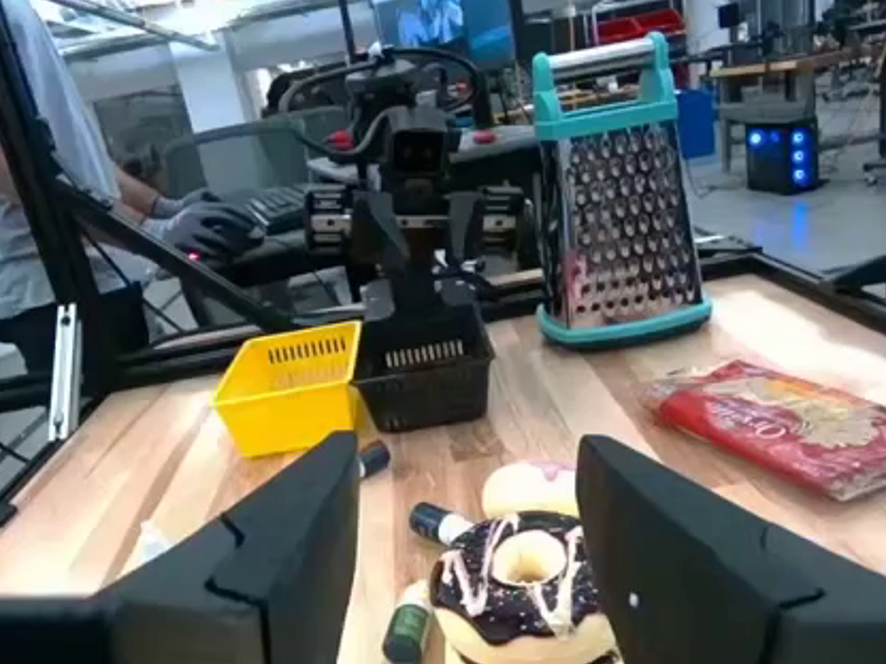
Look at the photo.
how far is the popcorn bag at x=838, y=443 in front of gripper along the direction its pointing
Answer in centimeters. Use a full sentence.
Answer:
In the gripper's forward direction, the gap from the tips to the popcorn bag at x=838, y=443 measures 25.5 cm.
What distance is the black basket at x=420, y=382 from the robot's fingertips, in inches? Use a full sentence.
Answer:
The gap from the gripper tips to the black basket at x=420, y=382 is around 16.6 in.
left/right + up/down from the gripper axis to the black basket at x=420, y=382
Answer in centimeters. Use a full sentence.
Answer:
Aligning the claw with the black basket at x=420, y=382 in the end effector's frame takes 0.1 cm to the left and 15.8 cm down.
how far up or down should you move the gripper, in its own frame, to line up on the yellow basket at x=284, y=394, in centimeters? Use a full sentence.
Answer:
The up/down offset of the yellow basket at x=284, y=394 from the tool axis, in the gripper's frame, is 16.4 cm down.
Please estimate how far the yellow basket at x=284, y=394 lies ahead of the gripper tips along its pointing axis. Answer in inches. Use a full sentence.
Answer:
Along the tool axis, the yellow basket at x=284, y=394 sits beyond the tool tip by 14.9 in.
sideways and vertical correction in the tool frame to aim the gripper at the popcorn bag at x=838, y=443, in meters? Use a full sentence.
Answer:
The in-plane displacement from the gripper axis to the popcorn bag at x=838, y=443 amounts to 0.236 m to the right and 0.137 m down.
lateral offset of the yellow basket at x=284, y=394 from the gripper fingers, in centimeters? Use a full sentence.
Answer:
Taken left-right from the claw, the yellow basket at x=284, y=394 is located 10.3 cm to the left.
